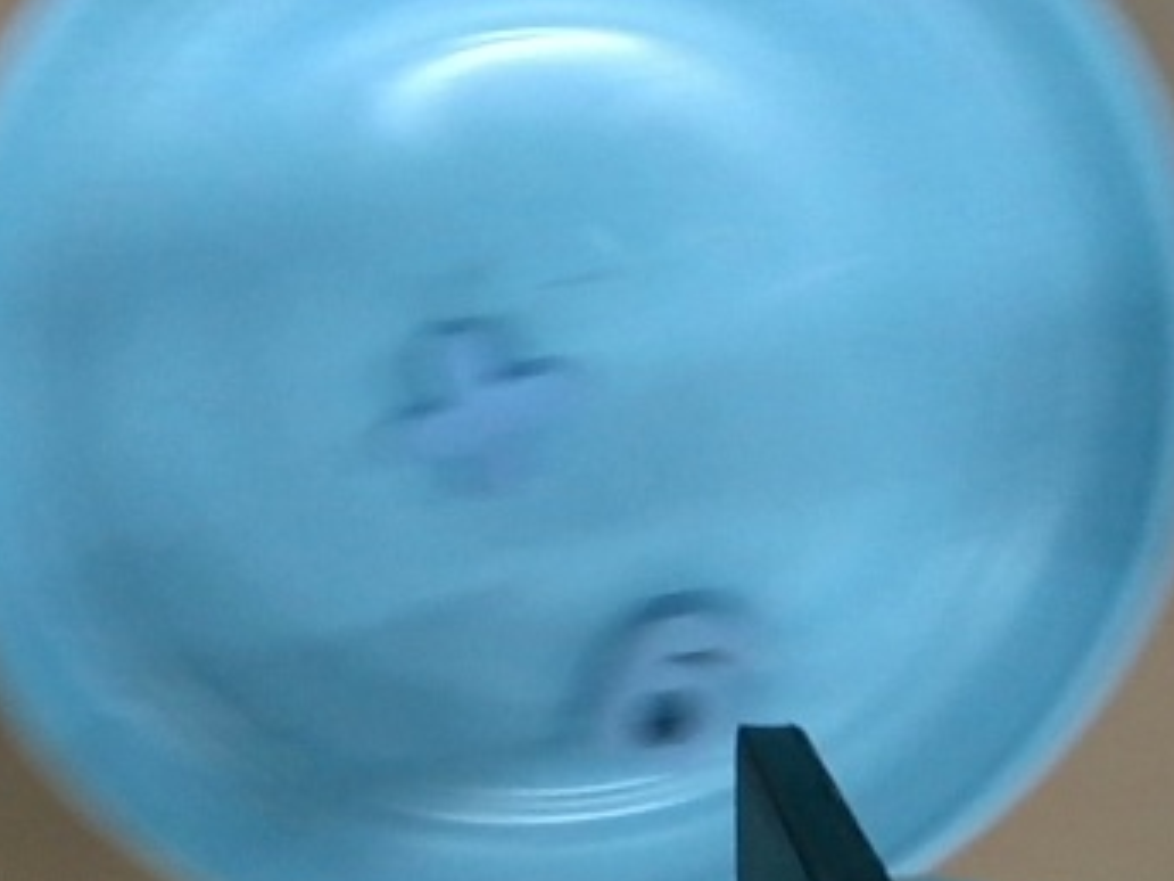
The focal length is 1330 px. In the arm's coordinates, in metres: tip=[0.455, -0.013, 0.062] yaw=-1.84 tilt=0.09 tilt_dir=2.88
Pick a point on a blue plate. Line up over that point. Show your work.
Blue plate: at (557, 271)
Spot straight below the gripper: (366, 554)
Offset right in the picture ~ 0.032 m
Offset up in the picture ~ 0.048 m
Picture right, in the arm's axes = (cos(yaw), sin(yaw)) = (cos(-1.84), sin(-1.84)) = (-0.266, -0.964)
Picture up, in the arm's axes = (-sin(yaw), cos(yaw)) = (0.964, -0.266)
Move = offset right * picture right + offset up * picture up = 0.032 * (-0.266, -0.964) + 0.048 * (0.964, -0.266) = (0.038, -0.044) m
Target = tip + move = (0.455, -0.013) + (0.038, -0.044) = (0.493, -0.057) m
Length of the move = sqrt(0.038**2 + (-0.044)**2) = 0.058 m
Lined up before moving (within 0.02 m)? 0.058 >= 0.02, so no
